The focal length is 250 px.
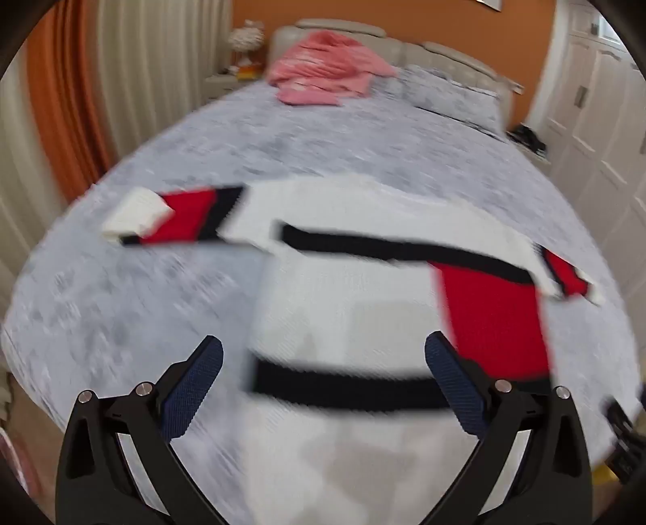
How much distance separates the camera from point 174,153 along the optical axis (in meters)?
0.499

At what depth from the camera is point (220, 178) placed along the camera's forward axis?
42.4 cm

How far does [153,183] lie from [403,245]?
49.4cm

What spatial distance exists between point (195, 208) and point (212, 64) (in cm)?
192.2

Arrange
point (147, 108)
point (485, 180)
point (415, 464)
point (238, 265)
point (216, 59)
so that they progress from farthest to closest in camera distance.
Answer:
point (216, 59), point (147, 108), point (485, 180), point (238, 265), point (415, 464)

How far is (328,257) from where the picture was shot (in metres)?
0.323

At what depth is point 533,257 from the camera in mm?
363

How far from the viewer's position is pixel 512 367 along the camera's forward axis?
22.2cm

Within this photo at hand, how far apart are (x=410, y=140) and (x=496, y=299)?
52.4 cm

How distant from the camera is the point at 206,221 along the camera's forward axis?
0.347 meters

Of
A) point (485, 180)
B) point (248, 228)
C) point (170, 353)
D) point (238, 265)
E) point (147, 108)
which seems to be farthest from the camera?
point (147, 108)

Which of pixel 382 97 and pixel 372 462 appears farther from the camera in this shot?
pixel 382 97

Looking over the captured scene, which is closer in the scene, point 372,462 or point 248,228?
point 372,462

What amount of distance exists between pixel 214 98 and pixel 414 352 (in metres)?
2.160

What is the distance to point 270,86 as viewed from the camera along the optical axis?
987 millimetres

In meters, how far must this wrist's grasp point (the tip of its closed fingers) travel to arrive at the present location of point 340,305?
0.152

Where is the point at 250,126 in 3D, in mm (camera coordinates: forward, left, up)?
(604, 202, 382)

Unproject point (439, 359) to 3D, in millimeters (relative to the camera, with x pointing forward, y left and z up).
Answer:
(92, -50, -41)

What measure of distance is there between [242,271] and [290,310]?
0.080 meters

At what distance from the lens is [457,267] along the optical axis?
12.70 inches

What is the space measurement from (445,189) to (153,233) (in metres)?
0.558

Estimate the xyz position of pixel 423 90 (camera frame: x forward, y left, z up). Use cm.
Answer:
(104.9, -56.1, 94.7)

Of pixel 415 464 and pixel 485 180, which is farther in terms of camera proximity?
pixel 485 180

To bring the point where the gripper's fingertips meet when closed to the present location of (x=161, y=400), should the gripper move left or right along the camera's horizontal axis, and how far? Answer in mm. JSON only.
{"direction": "left", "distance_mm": 50}

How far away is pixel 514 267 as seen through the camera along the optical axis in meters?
0.332

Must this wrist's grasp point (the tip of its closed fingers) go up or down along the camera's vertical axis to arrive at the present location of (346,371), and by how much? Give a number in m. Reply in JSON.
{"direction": "down", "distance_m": 0.074}

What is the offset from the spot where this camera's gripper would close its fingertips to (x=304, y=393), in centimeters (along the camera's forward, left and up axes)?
(8.3, 1.7, -9.0)
